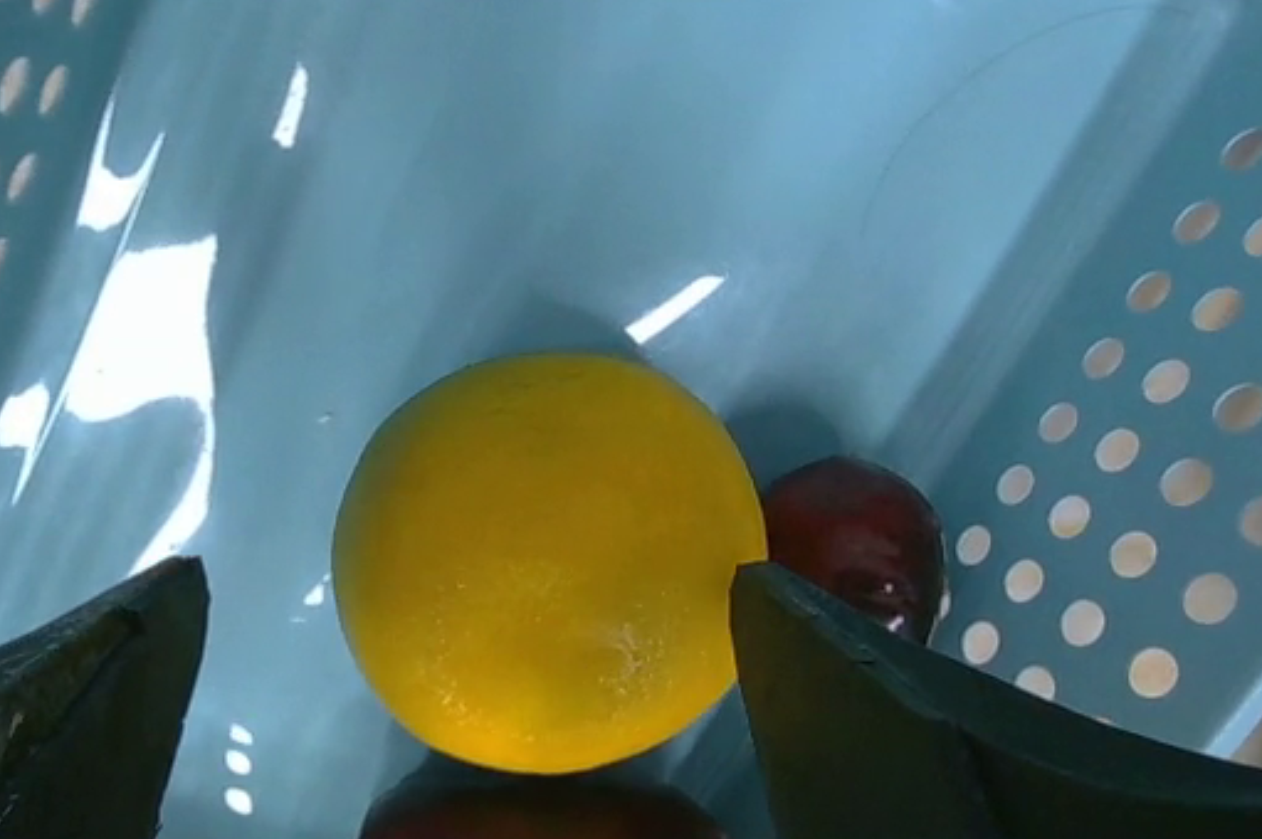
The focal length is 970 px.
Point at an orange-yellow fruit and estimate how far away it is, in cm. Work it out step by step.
Pixel: (547, 529)
Edges: (549, 356), (549, 771)
Size in the image = 771 − 356 = 415 px
Real size ≈ 6.9 cm
Distance from the camera = focal length × real size / size in the image = 970 × 6.9 / 415 = 16.1 cm
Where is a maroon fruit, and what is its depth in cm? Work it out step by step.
Pixel: (853, 529)
Edges: (774, 481), (944, 582)
Size in the image = √((944 − 774)² + (582 − 481)²) = 198 px
Real size ≈ 3.6 cm
Distance from the camera = focal length × real size / size in the image = 970 × 3.6 / 198 = 17.6 cm
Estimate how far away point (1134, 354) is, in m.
0.183
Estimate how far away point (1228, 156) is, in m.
0.182
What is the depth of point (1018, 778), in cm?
7.1
